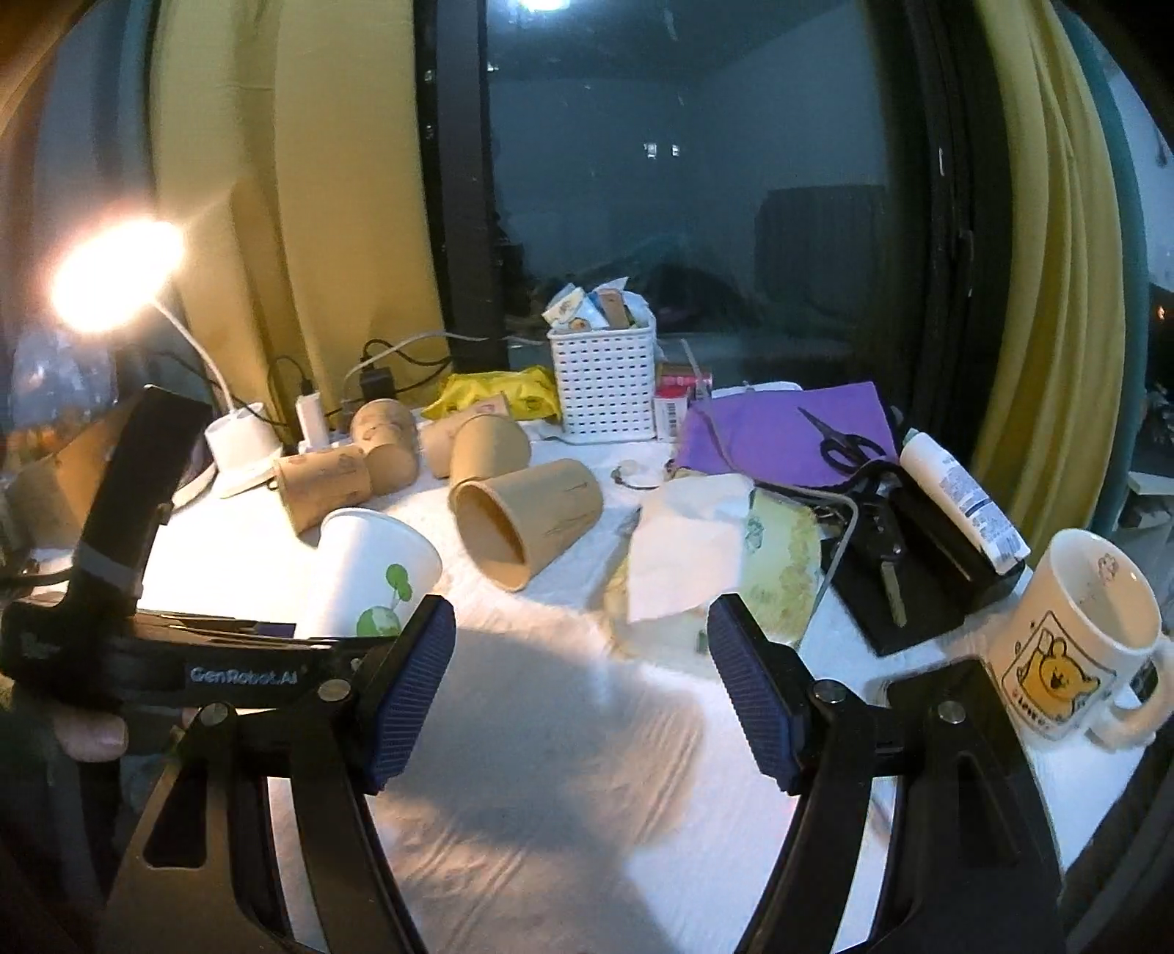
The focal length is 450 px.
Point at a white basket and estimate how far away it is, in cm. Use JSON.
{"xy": [606, 386], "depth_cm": 43.5}
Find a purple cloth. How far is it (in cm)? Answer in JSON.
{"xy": [778, 434], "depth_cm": 37.2}
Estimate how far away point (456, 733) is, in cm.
19.3
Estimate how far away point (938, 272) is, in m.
0.556
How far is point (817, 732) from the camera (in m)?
0.067
